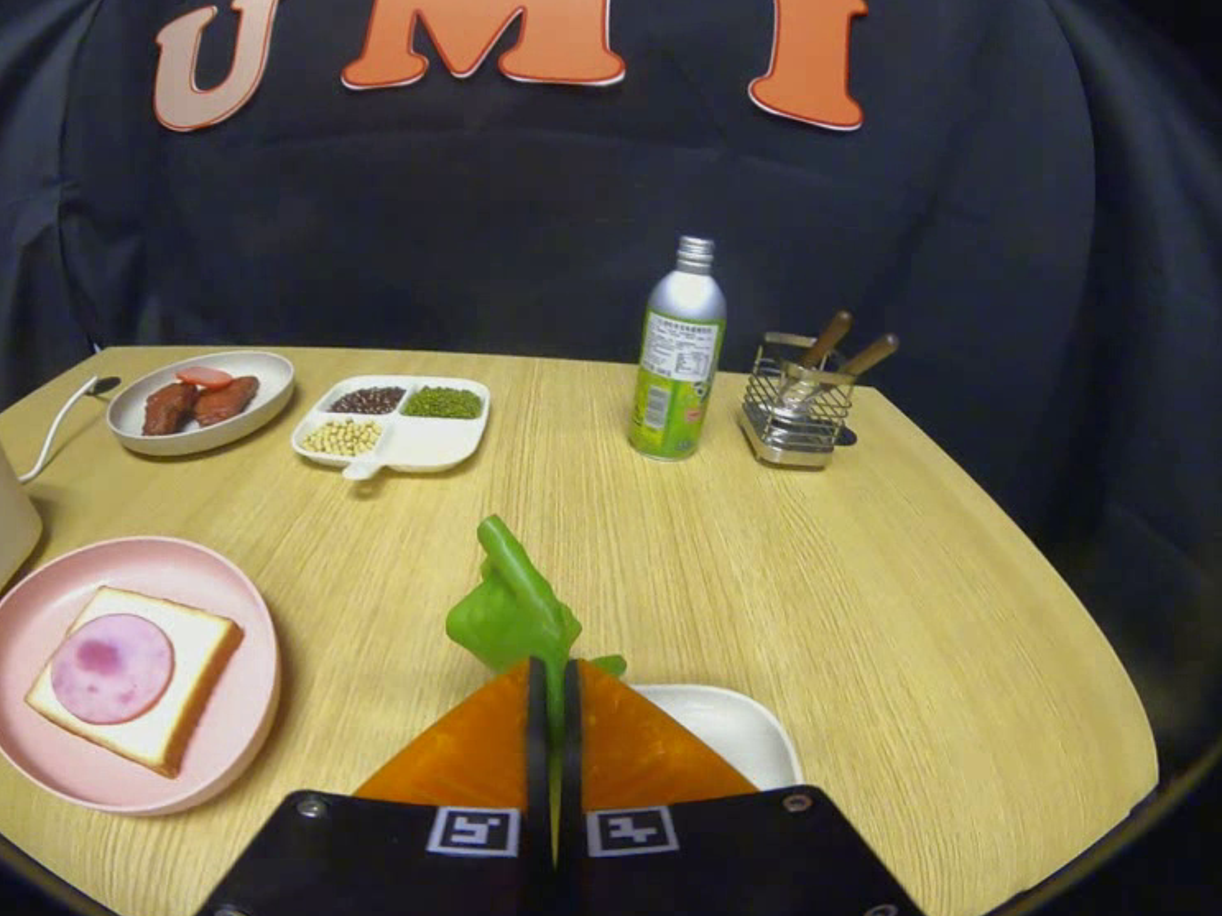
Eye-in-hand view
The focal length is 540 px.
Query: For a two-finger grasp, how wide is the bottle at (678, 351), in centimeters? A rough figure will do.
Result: Probably around 6 cm.
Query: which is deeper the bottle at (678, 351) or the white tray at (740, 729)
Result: The bottle sits farther back.
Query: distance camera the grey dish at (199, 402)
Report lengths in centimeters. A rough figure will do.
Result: 47 cm or so.
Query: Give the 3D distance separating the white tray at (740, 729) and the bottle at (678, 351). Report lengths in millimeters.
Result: 315 mm
